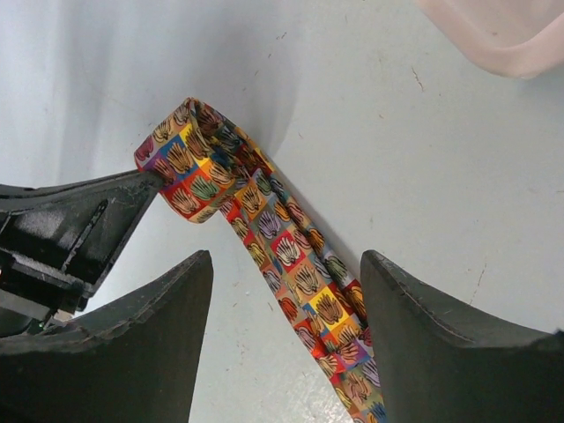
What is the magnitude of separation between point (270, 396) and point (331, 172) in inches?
7.24

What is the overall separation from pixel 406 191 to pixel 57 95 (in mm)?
414

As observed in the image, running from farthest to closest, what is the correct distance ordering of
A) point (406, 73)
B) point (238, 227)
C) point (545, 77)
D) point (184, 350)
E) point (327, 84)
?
point (238, 227), point (327, 84), point (406, 73), point (545, 77), point (184, 350)

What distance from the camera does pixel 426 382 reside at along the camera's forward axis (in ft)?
0.256

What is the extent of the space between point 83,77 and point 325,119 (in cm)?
29.7

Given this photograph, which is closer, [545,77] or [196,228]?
[545,77]

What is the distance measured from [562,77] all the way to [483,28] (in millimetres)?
42

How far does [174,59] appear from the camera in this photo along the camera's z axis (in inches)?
12.20

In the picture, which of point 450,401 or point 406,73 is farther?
point 406,73

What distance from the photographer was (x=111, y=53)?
1.185ft

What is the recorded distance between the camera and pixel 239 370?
314 millimetres

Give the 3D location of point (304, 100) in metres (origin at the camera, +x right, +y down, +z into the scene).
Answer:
(0.014, -0.071, 0.243)

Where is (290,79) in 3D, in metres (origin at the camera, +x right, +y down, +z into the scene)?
(0.005, -0.086, 0.246)

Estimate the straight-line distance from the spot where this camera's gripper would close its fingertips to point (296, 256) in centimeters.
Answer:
10.3

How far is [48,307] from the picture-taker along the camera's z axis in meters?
0.219

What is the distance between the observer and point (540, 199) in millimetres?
174

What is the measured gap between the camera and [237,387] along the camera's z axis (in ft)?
1.042

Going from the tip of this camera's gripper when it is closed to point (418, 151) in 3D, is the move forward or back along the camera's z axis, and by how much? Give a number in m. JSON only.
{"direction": "forward", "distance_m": 0.055}

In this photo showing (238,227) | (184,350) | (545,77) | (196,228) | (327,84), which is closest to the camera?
(184,350)

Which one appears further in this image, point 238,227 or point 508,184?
point 238,227

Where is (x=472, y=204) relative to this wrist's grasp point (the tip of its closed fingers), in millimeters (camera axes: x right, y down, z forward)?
(97, -22, 43)

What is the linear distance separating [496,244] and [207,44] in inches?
9.39

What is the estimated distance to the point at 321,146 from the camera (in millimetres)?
240

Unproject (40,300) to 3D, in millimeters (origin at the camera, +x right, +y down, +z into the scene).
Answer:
(-139, 51, 218)

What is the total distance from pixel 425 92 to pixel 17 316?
268 mm

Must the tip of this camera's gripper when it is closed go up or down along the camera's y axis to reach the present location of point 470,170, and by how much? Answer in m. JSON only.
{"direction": "up", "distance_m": 0.039}

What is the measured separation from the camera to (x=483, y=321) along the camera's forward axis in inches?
3.08
